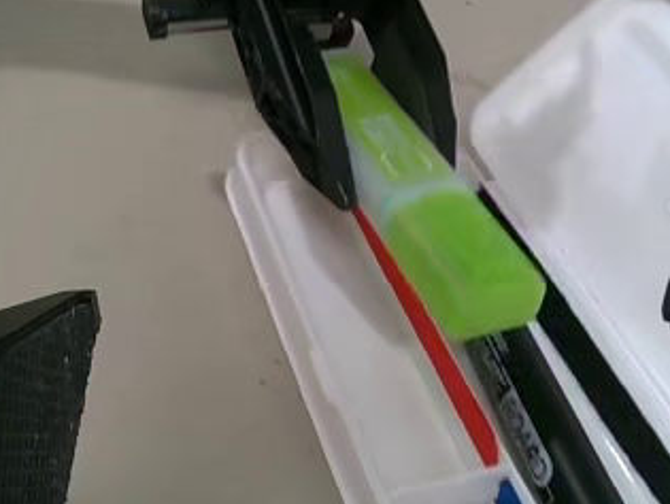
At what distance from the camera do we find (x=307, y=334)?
0.239m

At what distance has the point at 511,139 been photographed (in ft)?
1.031

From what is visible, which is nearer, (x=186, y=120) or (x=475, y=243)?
(x=475, y=243)

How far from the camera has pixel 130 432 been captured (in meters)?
0.222

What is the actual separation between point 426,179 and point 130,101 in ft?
0.437

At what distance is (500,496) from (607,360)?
63 mm

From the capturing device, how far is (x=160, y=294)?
0.255 metres

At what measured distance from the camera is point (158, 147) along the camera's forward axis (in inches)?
11.65

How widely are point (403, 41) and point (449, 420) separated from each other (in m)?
0.117

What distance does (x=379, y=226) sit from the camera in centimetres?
23.7

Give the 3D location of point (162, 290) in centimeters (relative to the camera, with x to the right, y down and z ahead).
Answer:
(-5.3, 1.2, 25.6)

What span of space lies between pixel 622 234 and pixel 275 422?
0.133 metres

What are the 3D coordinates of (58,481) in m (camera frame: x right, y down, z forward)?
(-0.029, 0.024, 0.087)

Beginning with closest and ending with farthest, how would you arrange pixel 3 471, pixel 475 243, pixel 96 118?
pixel 3 471, pixel 475 243, pixel 96 118

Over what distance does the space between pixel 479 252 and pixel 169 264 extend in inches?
3.95

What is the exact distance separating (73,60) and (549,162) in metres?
0.185

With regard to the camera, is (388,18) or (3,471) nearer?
(3,471)

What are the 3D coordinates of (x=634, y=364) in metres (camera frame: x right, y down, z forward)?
(0.092, 0.035, 0.259)

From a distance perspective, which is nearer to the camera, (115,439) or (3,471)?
(3,471)

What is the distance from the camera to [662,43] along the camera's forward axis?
290 millimetres

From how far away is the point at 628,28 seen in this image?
29.8 cm

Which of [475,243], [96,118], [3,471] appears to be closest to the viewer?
[3,471]

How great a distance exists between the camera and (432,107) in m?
0.258
